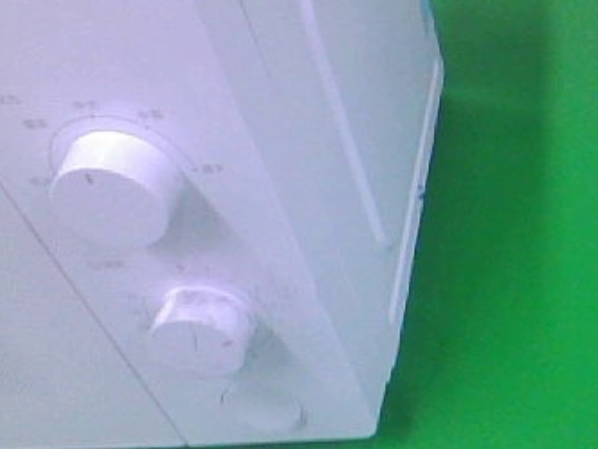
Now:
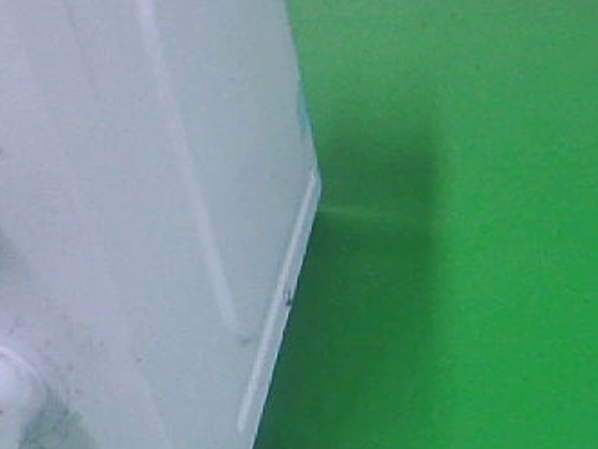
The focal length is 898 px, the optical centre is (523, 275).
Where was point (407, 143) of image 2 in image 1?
[524, 15]
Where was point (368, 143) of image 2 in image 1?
[487, 15]
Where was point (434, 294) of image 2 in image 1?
[548, 183]
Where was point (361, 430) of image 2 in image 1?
[488, 312]
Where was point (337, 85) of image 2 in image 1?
out of view
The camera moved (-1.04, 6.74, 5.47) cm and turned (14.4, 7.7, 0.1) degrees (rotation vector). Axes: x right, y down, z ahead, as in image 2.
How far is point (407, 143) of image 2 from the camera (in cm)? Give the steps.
Match in image 1: (524, 15)
Lens distortion: small
Corrected for the turn = (524, 15) rotated by (-14.4, -7.7, -0.1) degrees = (404, 247)
Parallax in y = 247 - 143 = 104 px
Pixels from centre = 247 - 275 = -28 px
Depth = (focal length * move down - pixels from centre * move ahead) / parallax = (898 * 6.74 - (-28) * 5.47) / 104 = (6052.52 - (-153.16)) / 104 = 6205.68 / 104 = 59.7 cm
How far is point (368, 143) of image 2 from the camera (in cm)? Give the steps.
Match in image 1: (487, 15)
Lens distortion: small
Corrected for the turn = (487, 15) rotated by (-14.4, -7.7, -0.1) degrees = (368, 246)
Parallax in y = 246 - 143 = 103 px
Pixels from centre = 246 - 275 = -29 px
Depth = (focal length * move down - pixels from centre * move ahead) / parallax = (898 * 6.74 - (-29) * 5.47) / 103 = (6052.52 - (-158.63)) / 103 = 6211.15 / 103 = 60.3 cm
